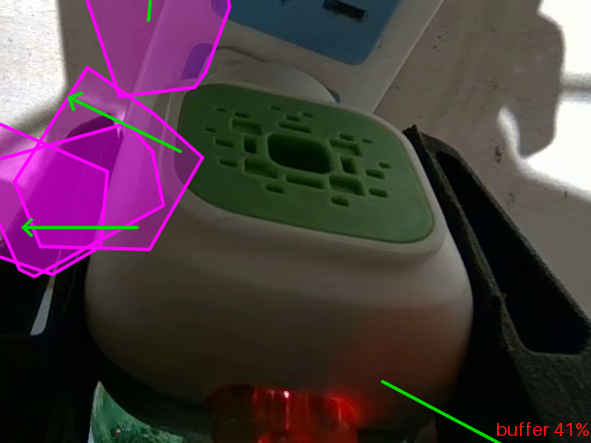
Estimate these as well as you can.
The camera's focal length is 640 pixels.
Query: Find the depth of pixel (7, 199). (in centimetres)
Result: 20.9 cm
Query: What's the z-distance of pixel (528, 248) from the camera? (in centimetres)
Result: 9.4 cm
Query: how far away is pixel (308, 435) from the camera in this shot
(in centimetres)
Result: 7.6 cm
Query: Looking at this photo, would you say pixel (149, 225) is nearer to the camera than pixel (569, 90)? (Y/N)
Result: Y
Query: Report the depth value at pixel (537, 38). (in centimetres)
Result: 15.9 cm
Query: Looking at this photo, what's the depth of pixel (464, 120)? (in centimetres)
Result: 17.8 cm
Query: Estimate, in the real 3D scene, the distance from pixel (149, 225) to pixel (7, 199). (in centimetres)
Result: 15.7 cm
